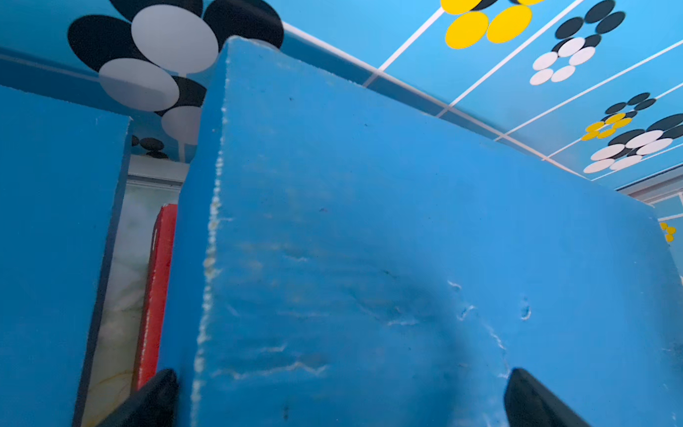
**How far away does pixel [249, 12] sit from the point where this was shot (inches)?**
8.4

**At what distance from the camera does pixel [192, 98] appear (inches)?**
10.8

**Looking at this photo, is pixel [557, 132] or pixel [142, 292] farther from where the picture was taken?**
pixel [557, 132]

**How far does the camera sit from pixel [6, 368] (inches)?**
5.3

